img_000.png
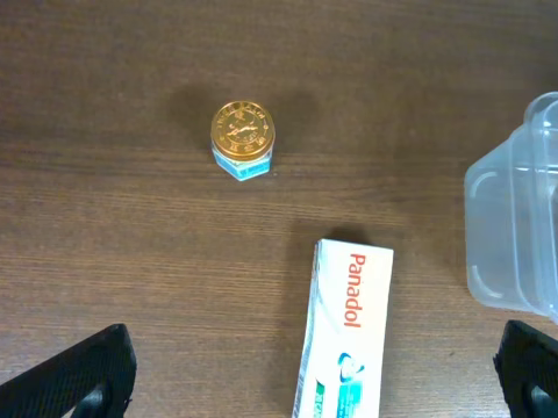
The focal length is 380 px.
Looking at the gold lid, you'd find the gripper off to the right in this shot.
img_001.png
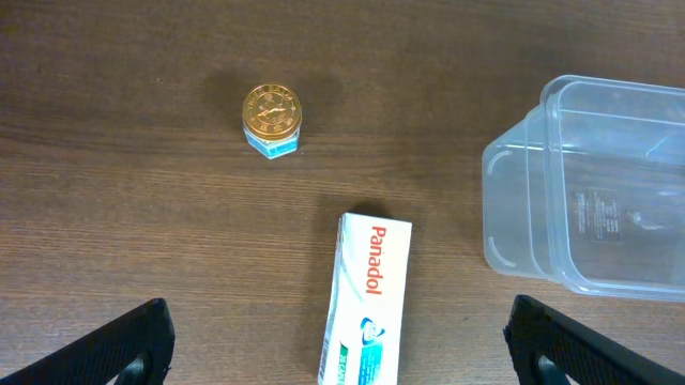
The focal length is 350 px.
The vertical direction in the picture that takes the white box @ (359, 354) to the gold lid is up.
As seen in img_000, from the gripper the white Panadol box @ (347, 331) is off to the right.
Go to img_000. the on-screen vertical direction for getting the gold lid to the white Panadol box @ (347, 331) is down
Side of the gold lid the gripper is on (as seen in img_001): right
